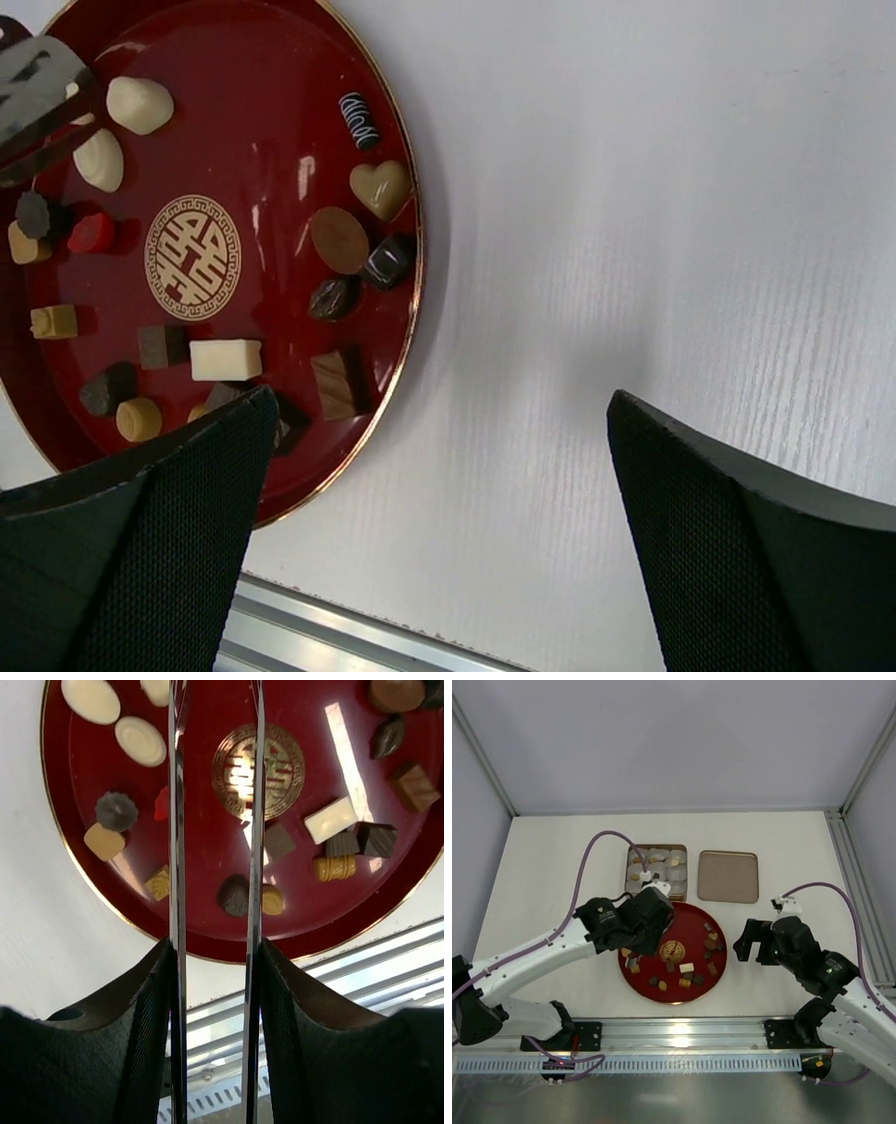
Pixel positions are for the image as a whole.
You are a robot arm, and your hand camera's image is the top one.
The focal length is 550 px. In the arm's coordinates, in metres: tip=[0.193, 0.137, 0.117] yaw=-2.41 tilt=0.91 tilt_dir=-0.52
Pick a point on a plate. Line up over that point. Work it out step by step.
Plate: at (281, 56)
Going straight down, the gripper lands at: (530, 370)
Offset right in the picture ≈ -0.128 m
Offset up in the picture ≈ 0.157 m
Picture right, in the arm's axes = (cos(yaw), sin(yaw)) = (cos(-2.41), sin(-2.41)) = (-0.744, -0.668)
Picture up, in the arm's axes = (-sin(yaw), cos(yaw)) = (0.668, -0.744)
Move = offset right × picture right + offset up × picture up = -0.128 × (-0.744, -0.668) + 0.157 × (0.668, -0.744) = (0.200, -0.031) m
New position = tip + move = (0.193, 0.137) + (0.200, -0.031) = (0.393, 0.106) m
Length of the move = √(0.200² + (-0.031)²) = 0.202 m
Lined up before moving (within 0.02 m)? 0.202 ≥ 0.02, so no
